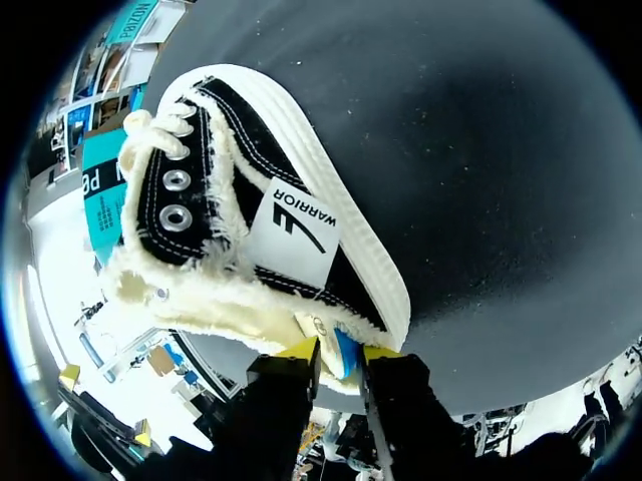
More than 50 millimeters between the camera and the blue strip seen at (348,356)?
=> Yes.
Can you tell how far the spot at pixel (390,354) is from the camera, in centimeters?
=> 8.7 centimeters.
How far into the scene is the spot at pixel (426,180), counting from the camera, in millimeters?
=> 92 millimeters.
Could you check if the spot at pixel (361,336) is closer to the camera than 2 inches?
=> No.
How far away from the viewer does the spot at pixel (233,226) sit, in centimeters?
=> 6.7 centimeters.
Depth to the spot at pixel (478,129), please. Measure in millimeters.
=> 69 millimeters.
